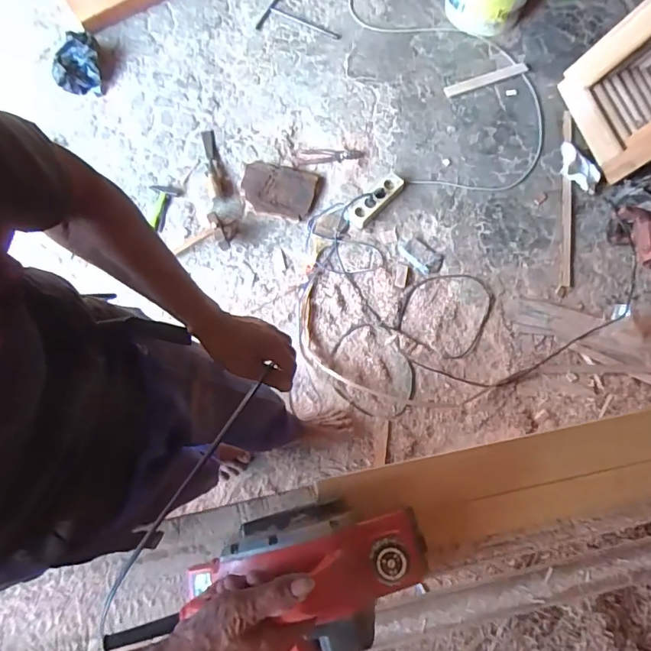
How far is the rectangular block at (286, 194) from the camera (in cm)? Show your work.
Opposite edges: (241, 182), (317, 199)
Real size parallel to the image plane ≈ 24.1 cm
Size in the image = √((317 - 241)² + (199 - 182)²) = 78 px
Focal length ≈ 480 px
Distance from the camera = focal length × real size / size in the image = 480 × 24.1 / 78 = 148.3 cm
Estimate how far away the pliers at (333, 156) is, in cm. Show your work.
Opposite edges: (293, 158), (363, 151)
Real size parallel to the image plane ≈ 22.7 cm
Size in the image = √((363 - 293)² + (158 - 151)²) = 70 px
Distance from the camera = focal length × real size / size in the image = 480 × 22.7 / 70 = 155.7 cm
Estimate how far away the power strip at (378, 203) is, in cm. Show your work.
Opposite edges: (349, 223), (400, 177)
Real size parallel to the image plane ≈ 21.3 cm
Size in the image = √((400 - 349)² + (223 - 177)²) = 69 px
Distance from the camera = focal length × real size / size in the image = 480 × 21.3 / 69 = 148.2 cm
